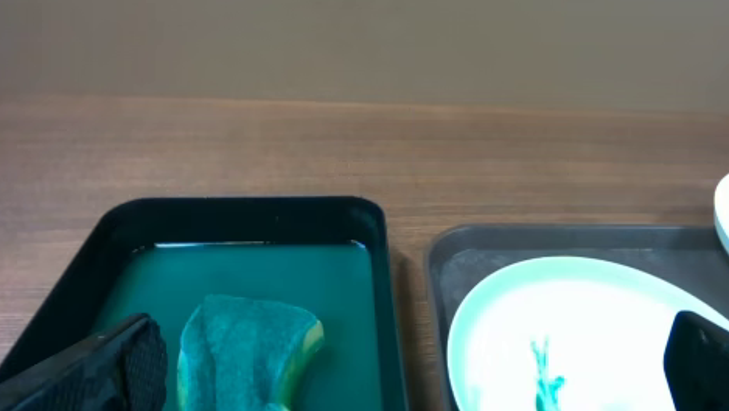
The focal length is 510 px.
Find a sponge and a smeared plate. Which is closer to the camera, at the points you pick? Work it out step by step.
Sponge: pixel (251, 340), depth ≈ 26.3 cm
Smeared plate: pixel (565, 318), depth ≈ 32.7 cm
Depths: 26.3 < 32.7
Closer to the camera: sponge
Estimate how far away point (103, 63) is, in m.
0.569
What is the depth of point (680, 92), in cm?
65.1
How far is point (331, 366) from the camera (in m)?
0.286
